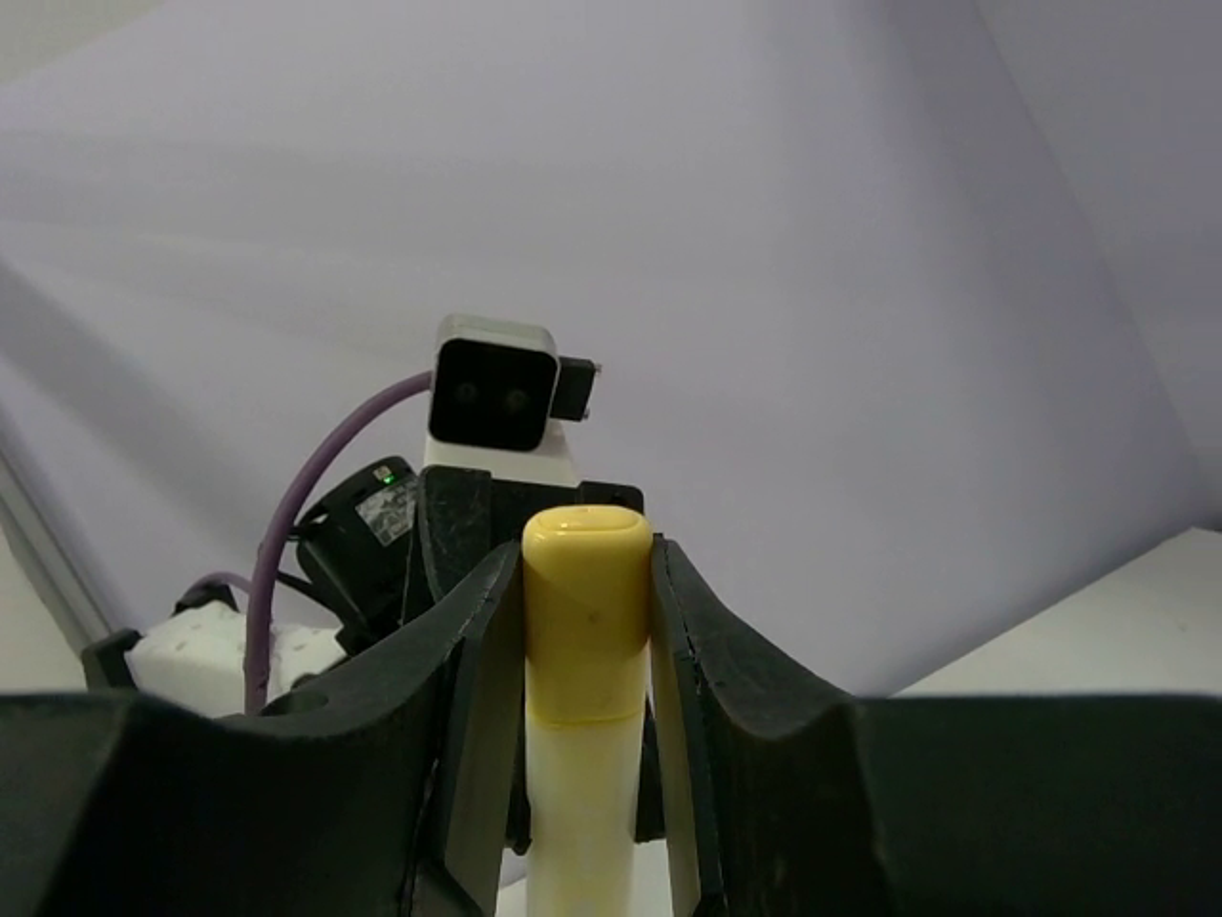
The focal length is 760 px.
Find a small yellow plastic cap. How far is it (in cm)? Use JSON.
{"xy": [583, 553], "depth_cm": 13.4}
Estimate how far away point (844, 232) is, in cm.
73.2
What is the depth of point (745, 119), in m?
0.718
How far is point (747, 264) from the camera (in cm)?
73.2
